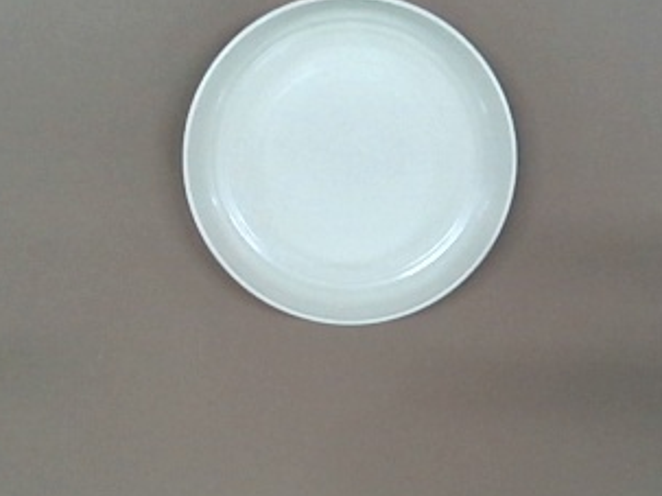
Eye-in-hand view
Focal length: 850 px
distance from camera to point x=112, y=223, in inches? 21.4 inches
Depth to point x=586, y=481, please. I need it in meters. 0.579 meters
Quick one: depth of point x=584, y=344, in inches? 21.8 inches
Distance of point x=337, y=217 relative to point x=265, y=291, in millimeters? 65 millimeters
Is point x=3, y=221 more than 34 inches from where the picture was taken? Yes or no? no
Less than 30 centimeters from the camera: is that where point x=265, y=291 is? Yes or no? no
